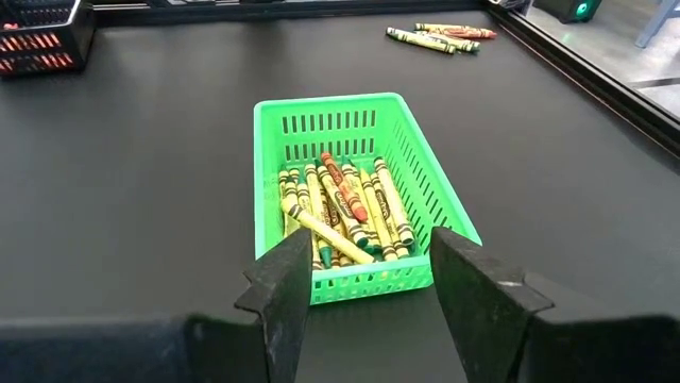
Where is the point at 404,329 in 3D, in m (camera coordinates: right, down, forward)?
(0.038, 0.081, 0.202)

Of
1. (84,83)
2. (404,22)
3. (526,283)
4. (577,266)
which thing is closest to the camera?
(526,283)

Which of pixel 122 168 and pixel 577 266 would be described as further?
pixel 122 168

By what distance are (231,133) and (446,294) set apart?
0.280 m

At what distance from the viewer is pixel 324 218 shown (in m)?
0.235

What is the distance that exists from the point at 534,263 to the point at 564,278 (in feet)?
0.064

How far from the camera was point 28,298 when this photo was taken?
20.8cm

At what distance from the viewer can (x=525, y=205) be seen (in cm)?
27.3

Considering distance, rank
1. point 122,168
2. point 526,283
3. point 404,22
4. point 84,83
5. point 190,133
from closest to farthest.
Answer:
point 526,283
point 122,168
point 190,133
point 84,83
point 404,22

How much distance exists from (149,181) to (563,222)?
32.7 centimetres

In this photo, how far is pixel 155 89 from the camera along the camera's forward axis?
0.372 m

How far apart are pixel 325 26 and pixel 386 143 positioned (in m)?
0.301

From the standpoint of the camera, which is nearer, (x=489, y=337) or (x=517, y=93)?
(x=489, y=337)

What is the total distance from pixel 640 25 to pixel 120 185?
3.678 meters

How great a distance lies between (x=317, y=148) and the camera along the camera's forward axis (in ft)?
0.935

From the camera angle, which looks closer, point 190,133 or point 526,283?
point 526,283

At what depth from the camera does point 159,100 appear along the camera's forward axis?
1.180 feet

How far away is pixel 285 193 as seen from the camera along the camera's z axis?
250mm

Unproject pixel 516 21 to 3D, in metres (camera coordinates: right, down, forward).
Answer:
(0.258, -0.244, 0.498)

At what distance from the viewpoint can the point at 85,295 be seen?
21.1 centimetres

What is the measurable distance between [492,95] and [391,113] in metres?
0.179

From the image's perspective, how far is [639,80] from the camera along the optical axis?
6.886 ft

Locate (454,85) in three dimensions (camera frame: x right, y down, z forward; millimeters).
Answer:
(132, -121, 399)
